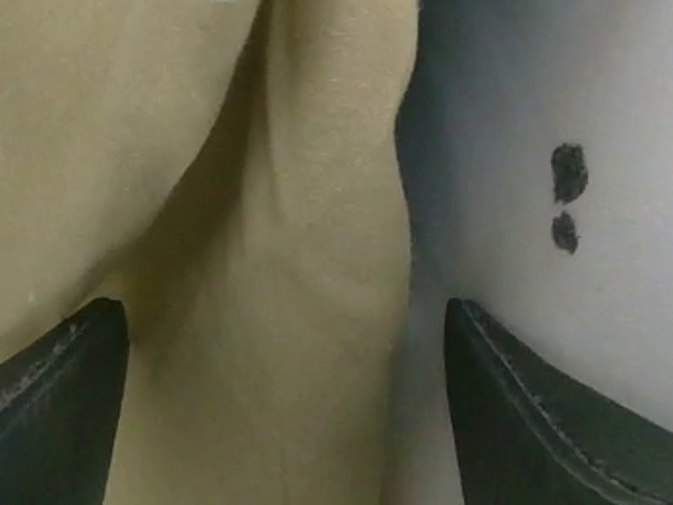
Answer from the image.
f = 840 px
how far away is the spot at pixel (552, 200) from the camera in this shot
12.6 centimetres.

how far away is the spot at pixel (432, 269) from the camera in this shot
14.8 centimetres.

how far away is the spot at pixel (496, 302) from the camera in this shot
13.9 centimetres.

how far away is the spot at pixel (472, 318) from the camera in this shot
13.2 centimetres.

